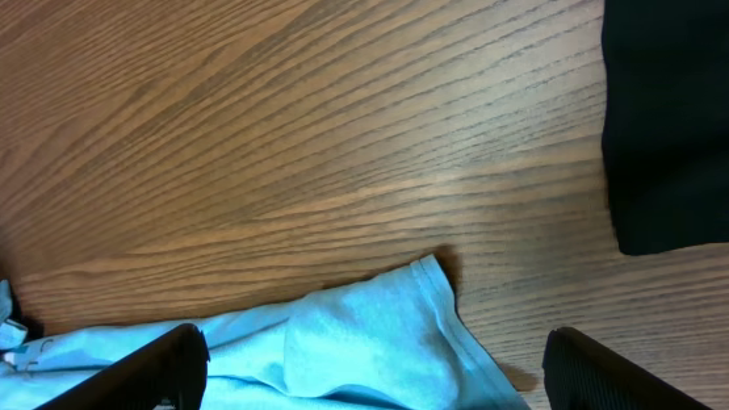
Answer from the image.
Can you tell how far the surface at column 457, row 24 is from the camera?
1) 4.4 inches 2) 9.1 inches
2
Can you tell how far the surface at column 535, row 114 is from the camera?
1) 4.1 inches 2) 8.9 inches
2
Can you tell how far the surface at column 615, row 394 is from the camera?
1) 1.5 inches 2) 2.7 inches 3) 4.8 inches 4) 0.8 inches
2
